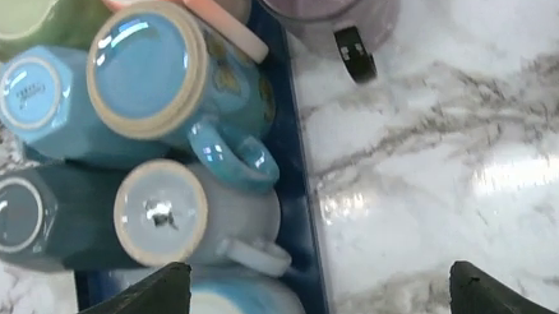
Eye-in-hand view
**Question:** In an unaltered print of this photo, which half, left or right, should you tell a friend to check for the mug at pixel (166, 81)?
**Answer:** Left

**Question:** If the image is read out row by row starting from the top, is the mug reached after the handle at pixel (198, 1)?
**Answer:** Yes

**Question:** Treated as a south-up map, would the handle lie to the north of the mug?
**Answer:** No

